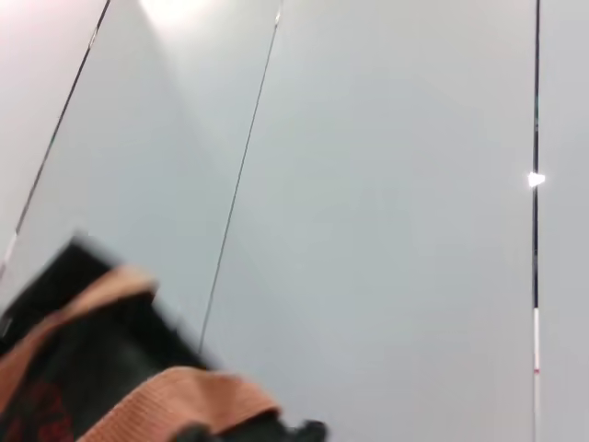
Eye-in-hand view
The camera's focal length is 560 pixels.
does pixel (x=282, y=55) sit further than 40 cm away from the lens
=> Yes.
I wonder if pixel (x=8, y=235) is further away from the camera than pixel (x=566, y=375).
=> Yes.
I need to know: is pixel (x=486, y=122) nearer the camera than pixel (x=177, y=73) is?
=> Yes.
ok so pixel (x=353, y=390) and pixel (x=155, y=112), which one is further away from the camera in this shot
=> Pixel (x=155, y=112).
How far is pixel (x=177, y=73) from pixel (x=566, y=375)?
=> 66.0 cm.
